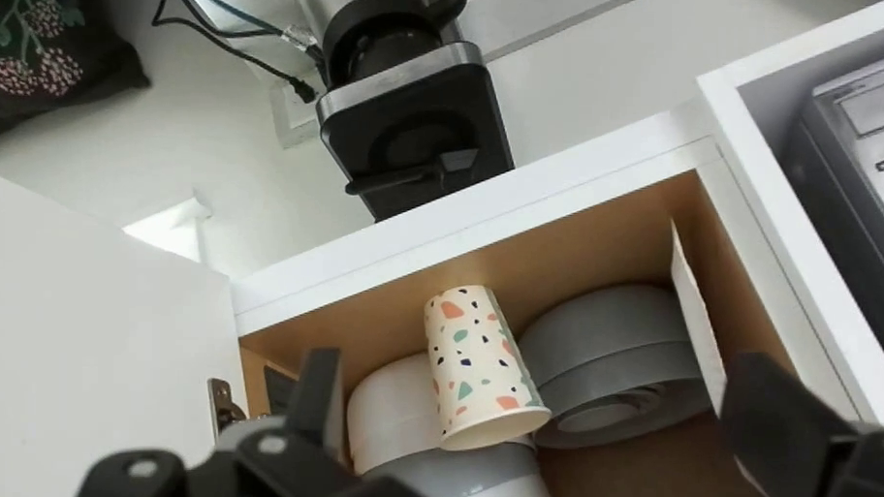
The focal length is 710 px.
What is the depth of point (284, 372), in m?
0.62
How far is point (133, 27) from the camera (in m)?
1.25
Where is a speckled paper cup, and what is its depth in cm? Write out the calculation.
Position in the image: (475, 361)
Opposite edges: (432, 372), (523, 360)
Apparent size = √((523 − 432)² + (372 − 360)²) = 92 px
Physical size ≈ 6.9 cm
Distance = focal length × physical size ÷ apparent size = 710 × 6.9 ÷ 92 = 53.2 cm
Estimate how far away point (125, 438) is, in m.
0.39
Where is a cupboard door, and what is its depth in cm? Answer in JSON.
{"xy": [15, 356], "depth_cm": 34.8}
